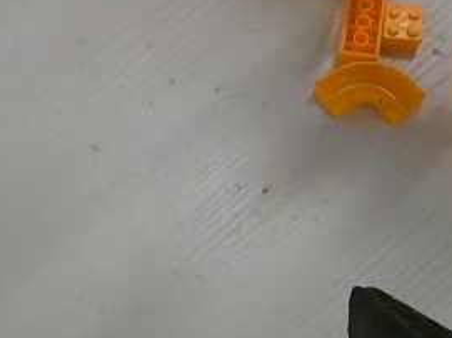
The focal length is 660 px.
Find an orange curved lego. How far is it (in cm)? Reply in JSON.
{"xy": [379, 87], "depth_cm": 26.4}
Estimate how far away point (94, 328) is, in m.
0.259
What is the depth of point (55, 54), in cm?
28.8
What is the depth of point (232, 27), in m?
0.283
